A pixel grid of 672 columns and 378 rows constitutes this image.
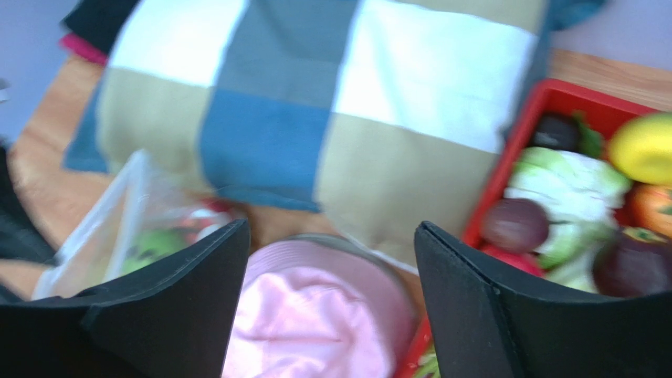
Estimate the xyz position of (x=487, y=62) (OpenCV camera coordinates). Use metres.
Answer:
(0.165, -0.133, 0.357)

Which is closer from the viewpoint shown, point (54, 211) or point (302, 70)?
point (302, 70)

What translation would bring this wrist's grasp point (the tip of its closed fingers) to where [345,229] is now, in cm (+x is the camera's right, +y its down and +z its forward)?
(1.9, 3.7, 29.6)

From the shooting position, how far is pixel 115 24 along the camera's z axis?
654mm

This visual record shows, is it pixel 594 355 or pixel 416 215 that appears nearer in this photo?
pixel 594 355

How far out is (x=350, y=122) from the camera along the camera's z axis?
1.203 ft

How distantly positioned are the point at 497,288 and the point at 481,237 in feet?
1.07

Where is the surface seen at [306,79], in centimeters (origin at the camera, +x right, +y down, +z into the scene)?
(-2.9, -12.3, 38.3)

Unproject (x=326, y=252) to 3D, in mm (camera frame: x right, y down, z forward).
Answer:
(-6, 84, 443)

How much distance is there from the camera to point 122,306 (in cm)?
6.2

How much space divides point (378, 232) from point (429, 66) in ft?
0.65

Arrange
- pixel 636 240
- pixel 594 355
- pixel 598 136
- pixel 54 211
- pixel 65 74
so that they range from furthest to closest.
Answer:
pixel 65 74 → pixel 54 211 → pixel 598 136 → pixel 636 240 → pixel 594 355

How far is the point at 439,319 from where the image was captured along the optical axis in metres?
0.11

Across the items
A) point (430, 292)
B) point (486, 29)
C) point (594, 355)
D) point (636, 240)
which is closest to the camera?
point (594, 355)

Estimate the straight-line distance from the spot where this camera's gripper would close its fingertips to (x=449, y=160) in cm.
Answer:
24.9

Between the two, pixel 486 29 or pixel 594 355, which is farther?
pixel 486 29

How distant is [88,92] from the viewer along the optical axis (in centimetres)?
69.5

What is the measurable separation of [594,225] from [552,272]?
0.242 feet

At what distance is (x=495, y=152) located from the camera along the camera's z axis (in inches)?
14.74

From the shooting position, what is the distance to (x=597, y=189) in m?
0.35

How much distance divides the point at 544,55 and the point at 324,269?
0.35 meters

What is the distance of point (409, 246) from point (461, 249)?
1.082 ft

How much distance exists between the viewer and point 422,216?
38.8 cm

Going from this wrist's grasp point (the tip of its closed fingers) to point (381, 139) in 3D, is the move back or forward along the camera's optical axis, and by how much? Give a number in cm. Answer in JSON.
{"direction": "forward", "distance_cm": 21.0}

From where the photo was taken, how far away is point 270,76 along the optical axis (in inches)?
15.62

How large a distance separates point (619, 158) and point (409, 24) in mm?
265

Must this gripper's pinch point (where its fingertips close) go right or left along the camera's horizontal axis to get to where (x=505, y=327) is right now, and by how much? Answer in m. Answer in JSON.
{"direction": "right", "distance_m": 0.037}
